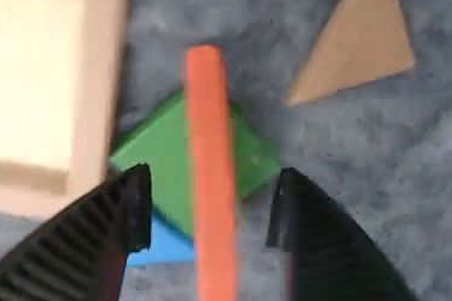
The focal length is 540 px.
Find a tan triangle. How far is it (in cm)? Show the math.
Location: (352, 41)
Opposite edges: (328, 19), (413, 66)
Size in the image = √((413 - 328)² + (66 - 19)²) = 97 px
True size ≈ 2.6 cm
Depth = focal length · true size / size in the image = 540 · 2.6 / 97 = 14.5 cm
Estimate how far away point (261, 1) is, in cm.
14.4
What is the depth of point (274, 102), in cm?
15.5
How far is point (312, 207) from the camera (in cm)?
10.9
